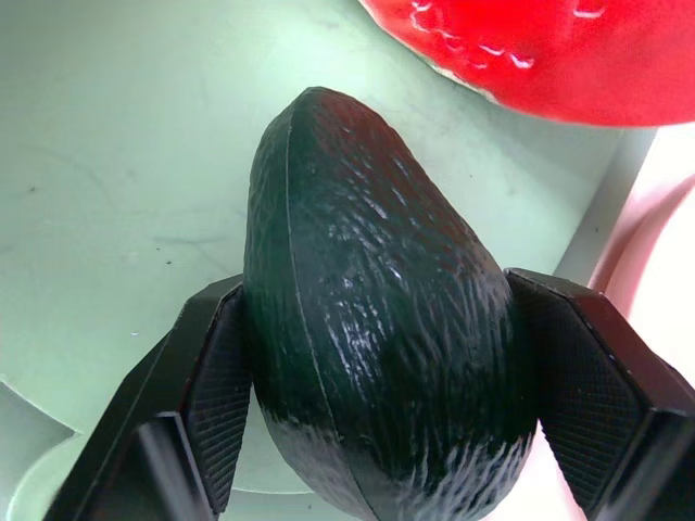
Q: Looking at this photo, what's the depth of the avocado @ (369, 327)?
A. 3.2 centimetres
B. 6.2 centimetres
C. 1.7 centimetres
D. 0.9 centimetres
A: B
Q: Looking at this photo, what's the depth of pixel (361, 300)?
A. 6.3 centimetres
B. 1.7 centimetres
C. 3.3 centimetres
A: A
Q: Looking at this photo, what's the depth of pixel (362, 38)?
A. 8.1 centimetres
B. 12.0 centimetres
A: B
Q: Looking at this photo, what's the depth of pixel (432, 78)?
A. 24.0 centimetres
B. 12.6 centimetres
C. 6.6 centimetres
A: B
Q: Looking at this photo, what's the depth of pixel (216, 93)?
A. 5.3 centimetres
B. 10.6 centimetres
A: B
